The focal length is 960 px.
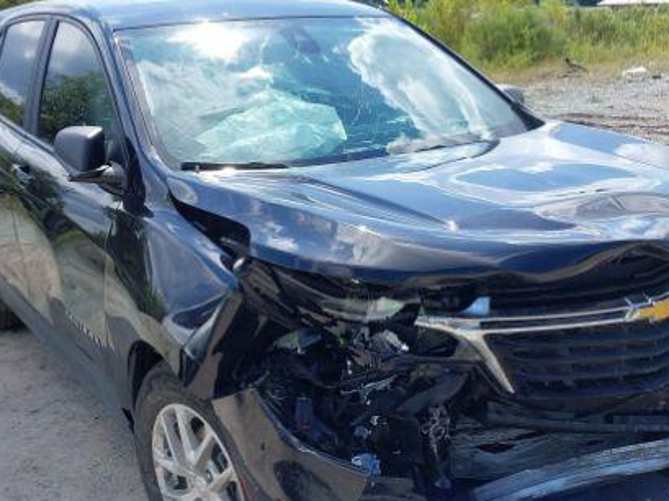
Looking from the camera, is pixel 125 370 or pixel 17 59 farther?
pixel 17 59

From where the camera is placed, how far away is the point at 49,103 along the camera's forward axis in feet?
14.1

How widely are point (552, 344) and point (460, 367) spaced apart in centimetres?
25

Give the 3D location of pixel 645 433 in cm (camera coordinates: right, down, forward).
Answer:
(91, 53, 276)

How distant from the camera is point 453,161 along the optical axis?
3.39 m

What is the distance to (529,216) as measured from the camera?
2.66 metres

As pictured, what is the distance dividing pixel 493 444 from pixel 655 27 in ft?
100

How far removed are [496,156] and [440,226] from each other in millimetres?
934

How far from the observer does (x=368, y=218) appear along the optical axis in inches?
106

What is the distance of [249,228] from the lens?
2804 millimetres

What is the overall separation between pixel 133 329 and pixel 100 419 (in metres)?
1.47

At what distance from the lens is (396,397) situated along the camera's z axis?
2.53 metres

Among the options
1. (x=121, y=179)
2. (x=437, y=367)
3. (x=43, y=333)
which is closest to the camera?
(x=437, y=367)

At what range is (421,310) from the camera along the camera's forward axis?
2503mm

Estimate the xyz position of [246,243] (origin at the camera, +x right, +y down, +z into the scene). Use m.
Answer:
(-0.26, -0.02, 2.79)

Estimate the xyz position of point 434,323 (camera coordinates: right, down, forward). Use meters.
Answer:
(0.26, 0.19, 2.48)

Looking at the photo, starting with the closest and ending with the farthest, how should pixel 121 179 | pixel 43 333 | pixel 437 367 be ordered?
pixel 437 367 < pixel 121 179 < pixel 43 333

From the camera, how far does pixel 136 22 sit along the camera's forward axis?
4014 mm

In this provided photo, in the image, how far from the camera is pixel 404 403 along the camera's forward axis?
2.52 meters

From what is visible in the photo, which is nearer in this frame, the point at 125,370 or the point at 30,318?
the point at 125,370

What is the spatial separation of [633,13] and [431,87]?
30.8 meters

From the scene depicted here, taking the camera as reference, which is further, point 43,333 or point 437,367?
point 43,333

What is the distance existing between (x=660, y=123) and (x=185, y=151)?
11.4 meters
